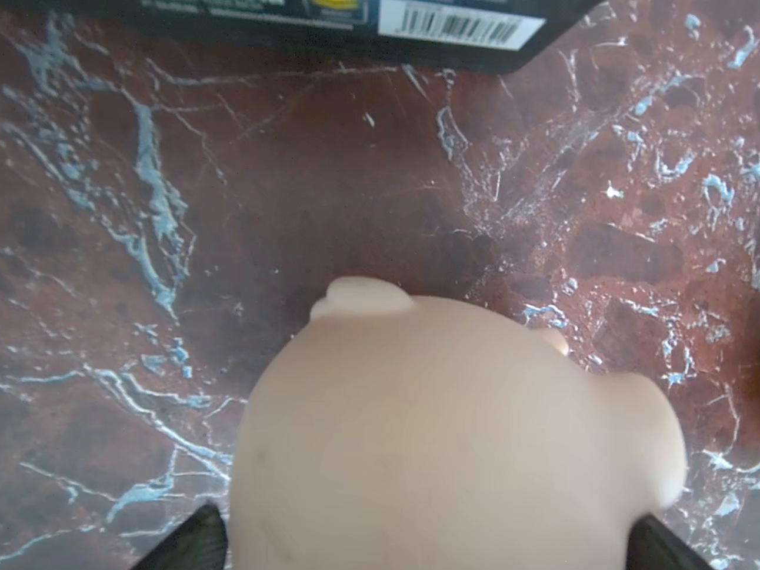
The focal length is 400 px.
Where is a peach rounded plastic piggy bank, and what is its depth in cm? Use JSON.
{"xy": [452, 471], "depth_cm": 7.0}
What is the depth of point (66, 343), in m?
0.141
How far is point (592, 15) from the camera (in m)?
0.149
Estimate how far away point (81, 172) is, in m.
0.133
